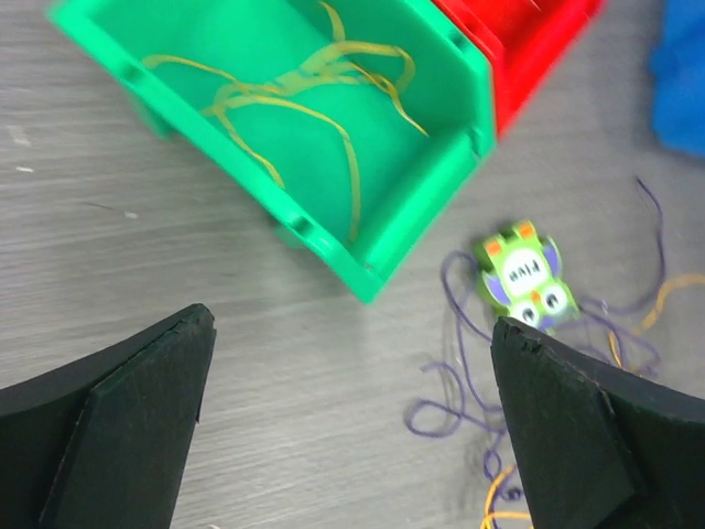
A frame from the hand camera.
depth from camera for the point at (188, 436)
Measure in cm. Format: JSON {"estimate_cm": 13}
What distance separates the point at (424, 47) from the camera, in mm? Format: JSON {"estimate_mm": 229}
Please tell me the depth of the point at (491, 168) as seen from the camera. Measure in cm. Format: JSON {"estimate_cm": 31}
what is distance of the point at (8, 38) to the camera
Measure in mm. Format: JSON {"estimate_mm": 246}
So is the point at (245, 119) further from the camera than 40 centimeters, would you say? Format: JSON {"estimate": false}
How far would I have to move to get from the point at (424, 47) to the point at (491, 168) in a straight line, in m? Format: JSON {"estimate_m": 0.10}
